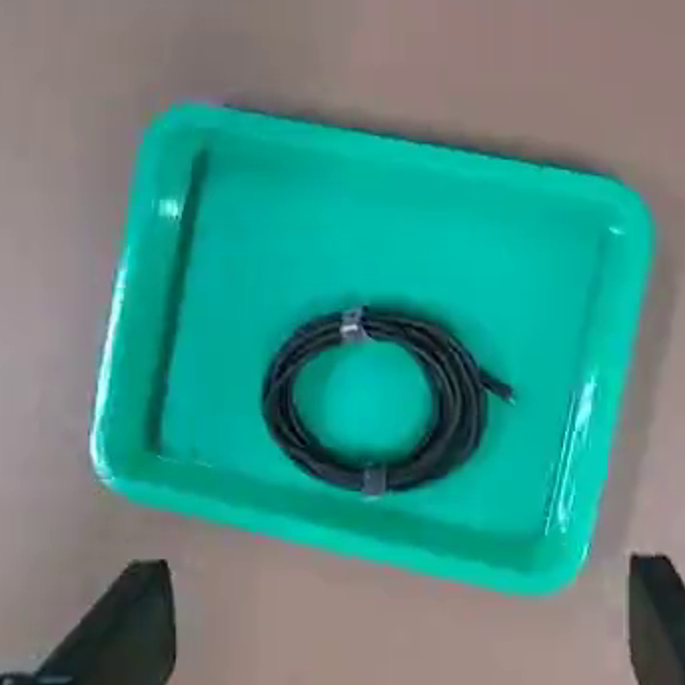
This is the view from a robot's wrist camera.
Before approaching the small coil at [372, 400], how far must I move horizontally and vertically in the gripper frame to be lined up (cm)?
left 4.5, down 6.1
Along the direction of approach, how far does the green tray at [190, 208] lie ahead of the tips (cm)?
38.2
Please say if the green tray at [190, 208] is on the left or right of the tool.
left
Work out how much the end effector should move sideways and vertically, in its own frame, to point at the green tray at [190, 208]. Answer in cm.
left 17.0, up 6.7
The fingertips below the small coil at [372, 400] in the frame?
yes
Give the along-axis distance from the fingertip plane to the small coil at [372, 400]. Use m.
0.360
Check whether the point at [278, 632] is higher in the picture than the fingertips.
no
